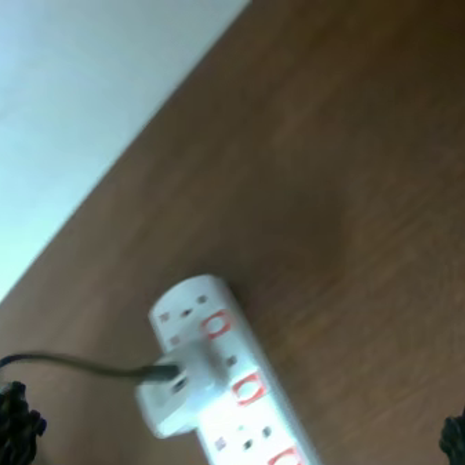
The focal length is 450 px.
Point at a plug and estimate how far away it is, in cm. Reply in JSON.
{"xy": [174, 399], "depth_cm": 31.4}
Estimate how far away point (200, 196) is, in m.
0.42
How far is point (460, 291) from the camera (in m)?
0.28
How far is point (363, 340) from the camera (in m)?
0.31
